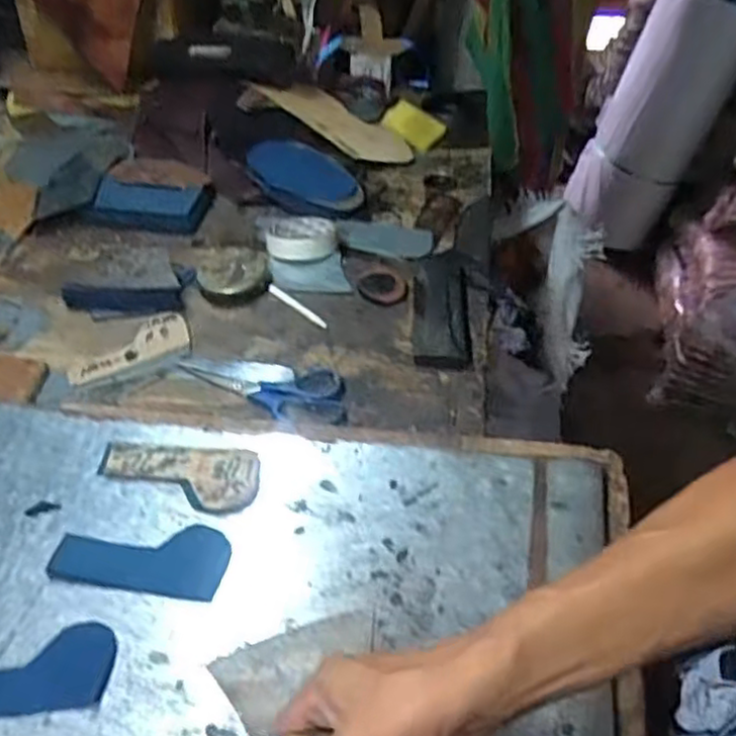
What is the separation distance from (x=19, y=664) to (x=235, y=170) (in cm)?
66.4

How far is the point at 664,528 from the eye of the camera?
36.9 centimetres

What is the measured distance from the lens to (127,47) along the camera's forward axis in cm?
100.8

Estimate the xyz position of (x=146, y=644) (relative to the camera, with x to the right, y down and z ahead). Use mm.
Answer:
(-156, 194, 502)

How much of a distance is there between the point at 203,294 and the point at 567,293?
58.0 centimetres

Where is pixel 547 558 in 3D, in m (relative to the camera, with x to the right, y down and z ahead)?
(0.132, 0.140, 0.525)

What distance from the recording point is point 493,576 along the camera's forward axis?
518 millimetres

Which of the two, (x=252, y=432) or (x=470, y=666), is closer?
(x=470, y=666)

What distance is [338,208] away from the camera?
915mm

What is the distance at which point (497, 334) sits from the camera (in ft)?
3.794

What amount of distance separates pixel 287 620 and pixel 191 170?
669 mm

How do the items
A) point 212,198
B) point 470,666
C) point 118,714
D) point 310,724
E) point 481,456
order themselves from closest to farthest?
point 470,666 → point 310,724 → point 118,714 → point 481,456 → point 212,198

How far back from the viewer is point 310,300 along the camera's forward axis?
776 millimetres

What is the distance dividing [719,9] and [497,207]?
110.0cm

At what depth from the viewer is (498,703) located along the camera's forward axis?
1.167 feet

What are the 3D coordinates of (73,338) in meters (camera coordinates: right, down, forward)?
(-0.311, -0.031, 0.753)

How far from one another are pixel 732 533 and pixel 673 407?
150.6 centimetres

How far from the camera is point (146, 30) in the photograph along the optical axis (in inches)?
41.95

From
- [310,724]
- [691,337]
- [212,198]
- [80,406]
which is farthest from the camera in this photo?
[691,337]

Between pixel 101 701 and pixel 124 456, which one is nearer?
pixel 101 701

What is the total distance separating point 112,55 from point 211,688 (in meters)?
0.889

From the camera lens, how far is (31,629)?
512 mm

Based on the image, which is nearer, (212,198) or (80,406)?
(80,406)
